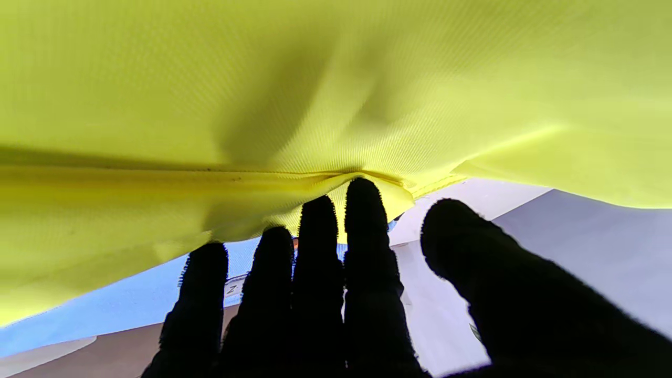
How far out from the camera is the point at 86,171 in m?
0.075

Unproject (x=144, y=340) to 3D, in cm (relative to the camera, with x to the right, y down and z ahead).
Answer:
(-26.4, 22.6, 42.0)

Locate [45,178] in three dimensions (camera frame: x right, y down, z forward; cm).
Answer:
(-6.9, -0.2, 7.0)

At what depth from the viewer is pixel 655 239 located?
2.276ft

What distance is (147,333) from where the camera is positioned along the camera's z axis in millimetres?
427

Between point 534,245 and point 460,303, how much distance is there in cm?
31.6

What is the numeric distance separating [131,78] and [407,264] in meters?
0.800

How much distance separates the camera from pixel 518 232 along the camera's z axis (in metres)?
0.896

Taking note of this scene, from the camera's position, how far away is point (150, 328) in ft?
1.413

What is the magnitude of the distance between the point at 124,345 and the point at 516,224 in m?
1.028

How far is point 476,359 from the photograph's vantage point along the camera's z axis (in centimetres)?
67.4

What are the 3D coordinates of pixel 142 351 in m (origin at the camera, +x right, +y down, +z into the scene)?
(-0.263, 0.237, 0.412)

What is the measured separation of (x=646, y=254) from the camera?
702 millimetres

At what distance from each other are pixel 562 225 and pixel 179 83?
3.481 ft

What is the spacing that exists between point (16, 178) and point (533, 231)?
3.552 feet

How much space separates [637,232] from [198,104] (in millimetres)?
1063

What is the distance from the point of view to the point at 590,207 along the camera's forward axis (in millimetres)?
786

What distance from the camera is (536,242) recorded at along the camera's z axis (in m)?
0.860
